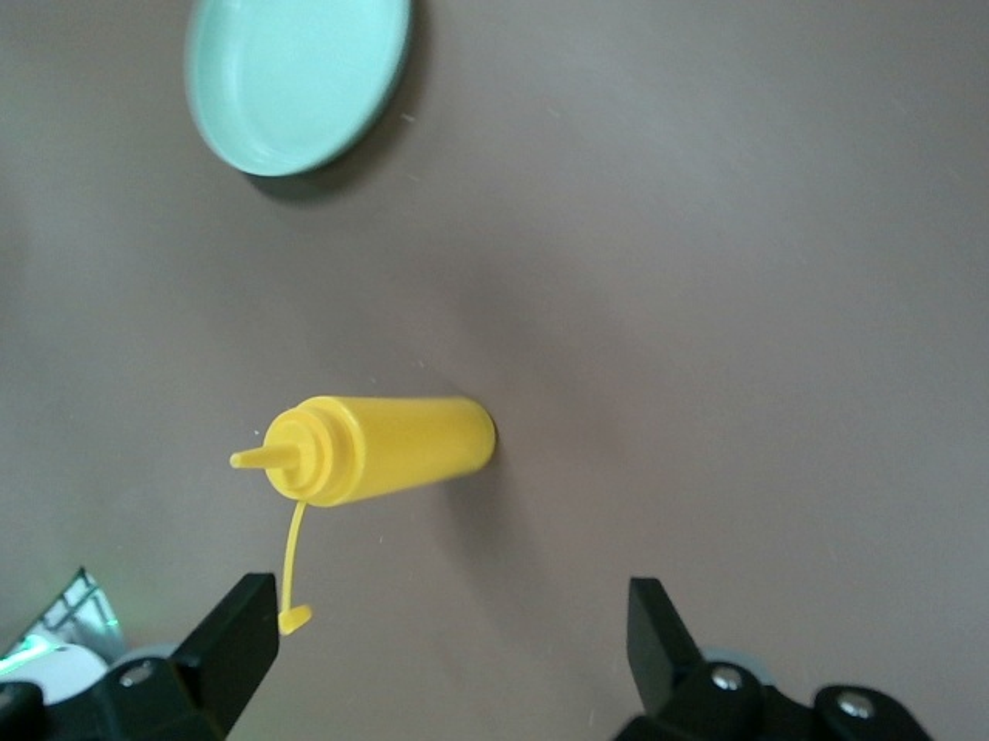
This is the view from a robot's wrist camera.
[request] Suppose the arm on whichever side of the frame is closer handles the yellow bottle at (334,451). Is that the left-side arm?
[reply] yes
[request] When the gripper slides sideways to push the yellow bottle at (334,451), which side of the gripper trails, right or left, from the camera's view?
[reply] right
